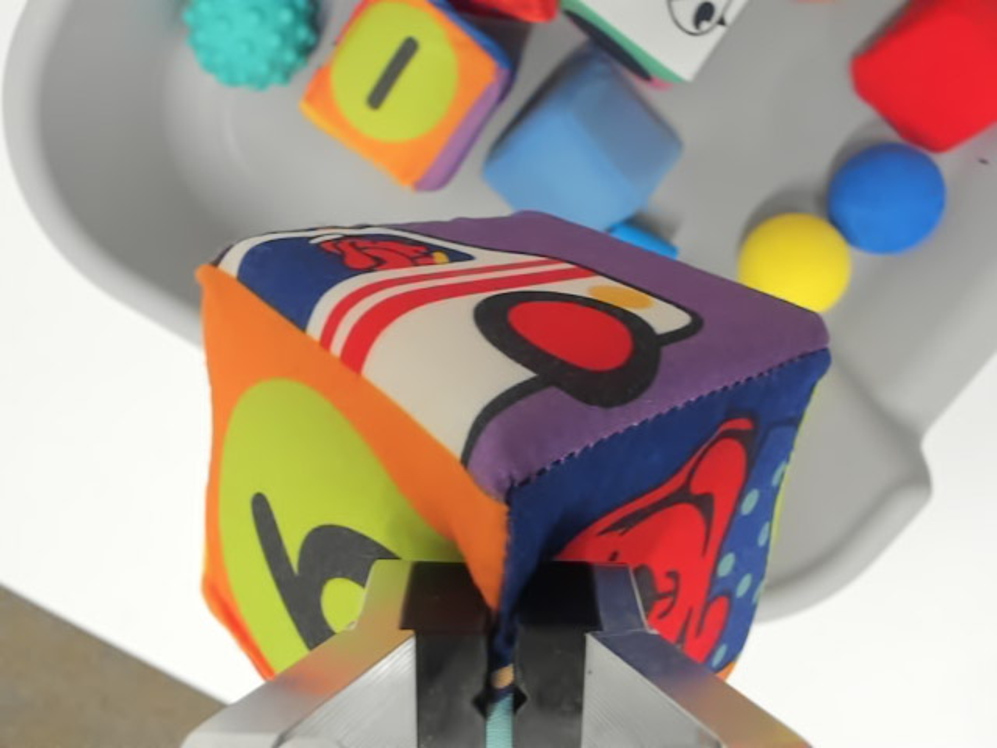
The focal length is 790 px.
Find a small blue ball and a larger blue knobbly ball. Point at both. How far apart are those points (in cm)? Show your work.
Small blue ball: at (888, 194), depth ≈ 43.2 cm
Larger blue knobbly ball: at (251, 42), depth ≈ 40.6 cm
Offset across the image ≈ 34.5 cm
Depth offset = 43.2 - 40.6 = 2.6 cm
Distance = √(offset across the image² + depth offset²) = √(34.5² + 2.6²) = 34.6 cm
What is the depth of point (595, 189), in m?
0.437
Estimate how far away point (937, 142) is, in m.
0.459
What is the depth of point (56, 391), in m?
0.536
